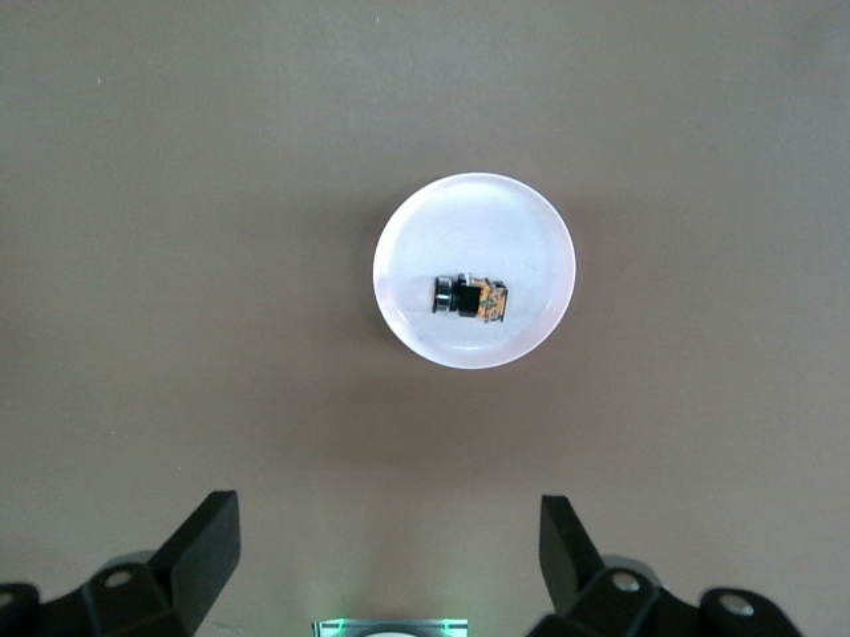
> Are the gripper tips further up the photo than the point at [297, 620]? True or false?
True.
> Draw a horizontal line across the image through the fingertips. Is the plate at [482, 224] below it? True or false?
False.
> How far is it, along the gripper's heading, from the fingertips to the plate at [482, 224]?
Something like 12.7 in.
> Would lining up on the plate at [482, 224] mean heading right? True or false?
True
